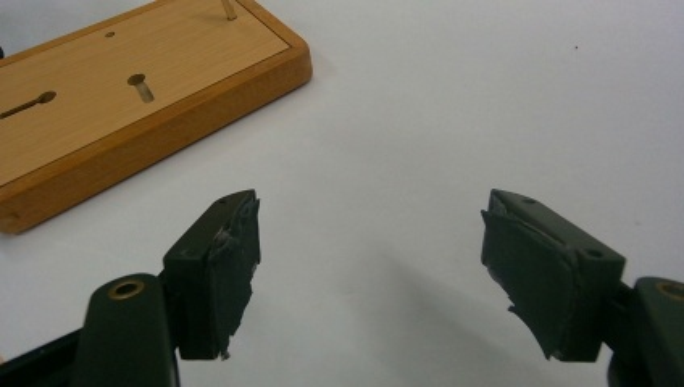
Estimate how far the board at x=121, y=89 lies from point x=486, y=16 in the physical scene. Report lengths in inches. About 8.8 inches, straight-line.
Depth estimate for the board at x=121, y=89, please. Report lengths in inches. It's 7.1 inches away.
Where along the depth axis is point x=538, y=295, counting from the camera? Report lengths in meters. 0.075 meters.
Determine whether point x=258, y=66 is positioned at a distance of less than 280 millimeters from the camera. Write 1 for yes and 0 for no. 1
